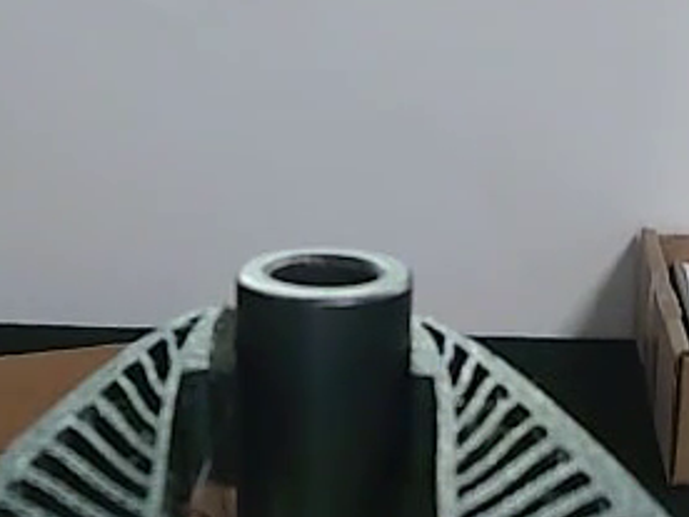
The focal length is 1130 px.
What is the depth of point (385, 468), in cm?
12.4
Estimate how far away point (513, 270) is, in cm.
49.0
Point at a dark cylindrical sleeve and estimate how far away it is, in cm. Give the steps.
Location: (320, 430)
Opposite edges: (238, 437), (403, 437)
Apparent size = 403 - 238 = 165 px
Actual size ~ 1.8 cm
Distance = focal length * actual size / apparent size = 1130 * 1.8 / 165 = 12.3 cm
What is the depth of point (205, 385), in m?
0.12
